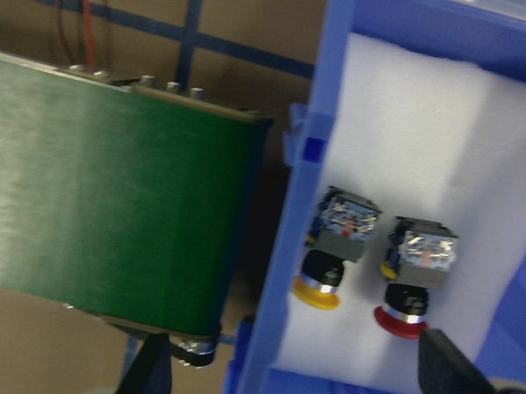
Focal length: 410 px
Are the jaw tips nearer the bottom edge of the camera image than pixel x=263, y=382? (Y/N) N
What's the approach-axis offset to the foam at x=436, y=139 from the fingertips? ~5.0in
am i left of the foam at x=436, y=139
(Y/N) Y
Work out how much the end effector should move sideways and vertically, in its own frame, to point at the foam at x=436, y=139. 4.2in to the right; 3.2in up
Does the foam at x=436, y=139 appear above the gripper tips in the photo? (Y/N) Y
